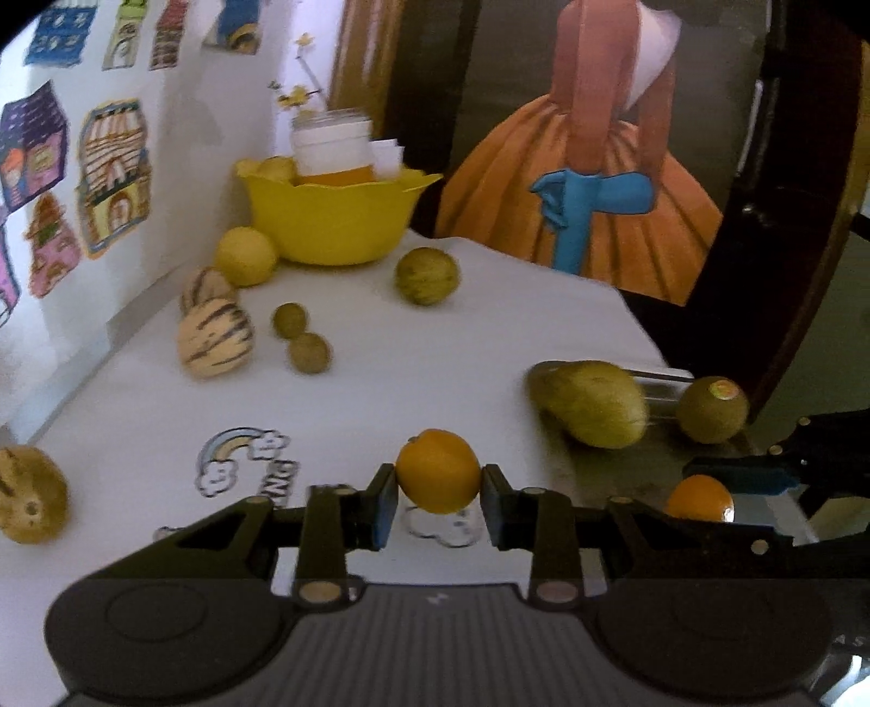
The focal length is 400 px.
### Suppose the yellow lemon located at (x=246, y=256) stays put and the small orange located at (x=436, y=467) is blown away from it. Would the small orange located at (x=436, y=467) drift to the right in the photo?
yes

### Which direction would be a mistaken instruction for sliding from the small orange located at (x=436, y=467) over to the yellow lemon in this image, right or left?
right

